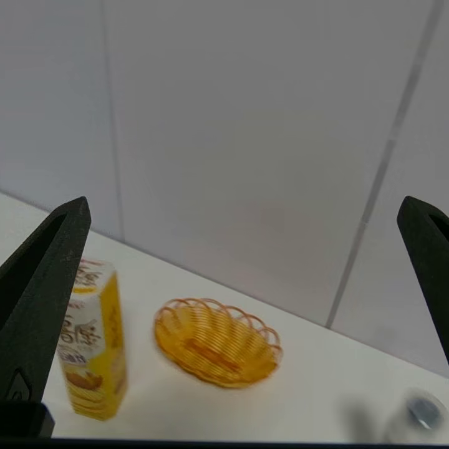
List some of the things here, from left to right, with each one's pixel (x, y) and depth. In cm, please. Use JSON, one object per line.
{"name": "yellow snack box", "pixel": [90, 348], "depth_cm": 41.4}
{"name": "yellow woven basket", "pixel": [219, 344], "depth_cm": 56.6}

